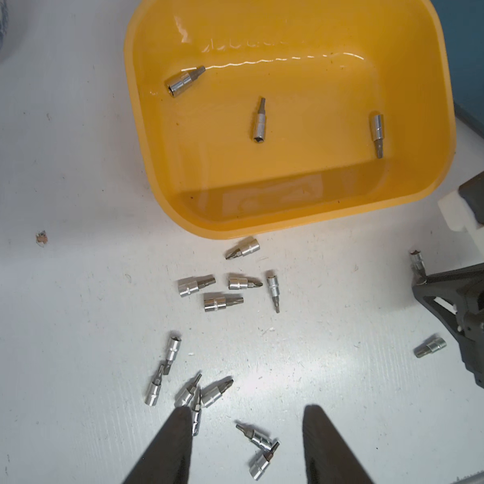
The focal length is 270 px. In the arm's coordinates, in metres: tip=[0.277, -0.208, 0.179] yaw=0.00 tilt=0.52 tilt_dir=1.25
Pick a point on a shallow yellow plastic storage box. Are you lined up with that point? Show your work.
Shallow yellow plastic storage box: at (339, 61)
Spot straight below the gripper: (192, 310)
Offset right in the picture ≈ 0.143 m
Offset up in the picture ≈ 0.227 m
Picture right, in the arm's axes = (cos(yaw), sin(yaw)) = (cos(0.00), sin(0.00)) = (1.000, 0.000)
Picture up, in the arm's axes = (-sin(yaw), cos(yaw)) = (0.000, 1.000)
Move = offset right × picture right + offset up × picture up = 0.143 × (1.000, 0.000) + 0.227 × (0.000, 1.000) = (0.143, 0.227) m
Target = tip + move = (0.277, -0.208) + (0.143, 0.227) = (0.420, 0.019) m
Distance to move = √(0.143² + 0.227²) = 0.268 m
Lined up (within 0.02 m)? 0.268 ≥ 0.02, so no
